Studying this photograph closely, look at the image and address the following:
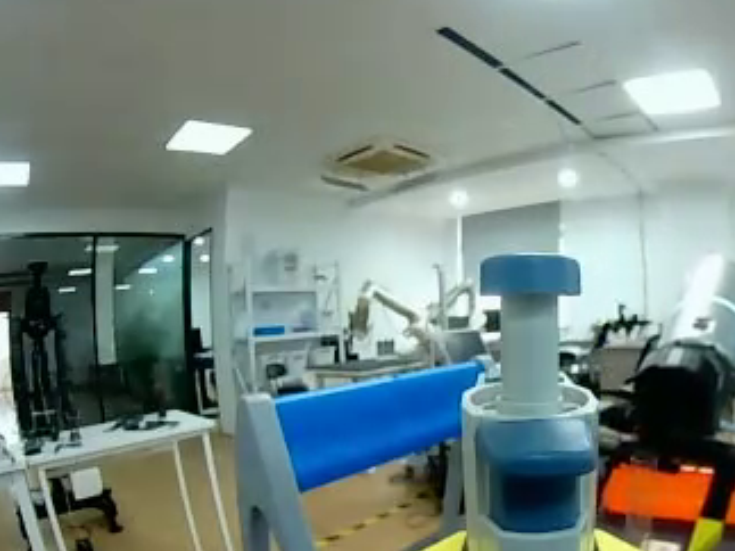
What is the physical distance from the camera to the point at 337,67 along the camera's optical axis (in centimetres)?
288.9

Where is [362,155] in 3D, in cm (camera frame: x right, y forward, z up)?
(-8.7, 447.4, 111.4)

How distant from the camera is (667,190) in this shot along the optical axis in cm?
475.4

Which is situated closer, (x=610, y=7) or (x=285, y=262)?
(x=610, y=7)

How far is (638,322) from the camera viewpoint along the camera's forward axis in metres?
4.14

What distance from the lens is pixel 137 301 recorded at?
5550mm

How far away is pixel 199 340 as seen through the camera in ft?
19.57

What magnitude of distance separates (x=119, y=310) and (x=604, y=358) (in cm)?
540.6

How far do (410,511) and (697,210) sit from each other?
451.5 cm

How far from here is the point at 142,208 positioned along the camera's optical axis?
18.430 feet

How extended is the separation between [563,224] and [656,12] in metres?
3.99

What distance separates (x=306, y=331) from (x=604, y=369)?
310.2 cm

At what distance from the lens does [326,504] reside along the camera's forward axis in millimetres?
2694

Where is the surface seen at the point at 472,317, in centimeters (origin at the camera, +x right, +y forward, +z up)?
(82.5, 374.2, -33.3)

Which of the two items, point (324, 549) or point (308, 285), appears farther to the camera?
point (308, 285)

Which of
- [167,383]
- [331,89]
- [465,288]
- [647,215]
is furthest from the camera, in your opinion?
[167,383]

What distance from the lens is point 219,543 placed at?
2.23 m
